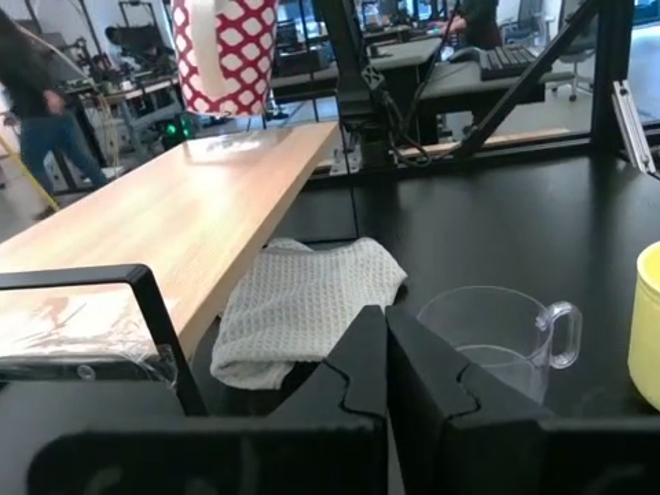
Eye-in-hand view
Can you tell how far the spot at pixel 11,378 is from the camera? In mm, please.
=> ~181 mm
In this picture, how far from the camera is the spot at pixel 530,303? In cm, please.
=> ~24.7 cm
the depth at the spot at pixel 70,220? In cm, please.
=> ~33.4 cm
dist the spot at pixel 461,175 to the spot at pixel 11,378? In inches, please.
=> ~24.5 in
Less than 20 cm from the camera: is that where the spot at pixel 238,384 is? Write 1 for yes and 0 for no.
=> 0
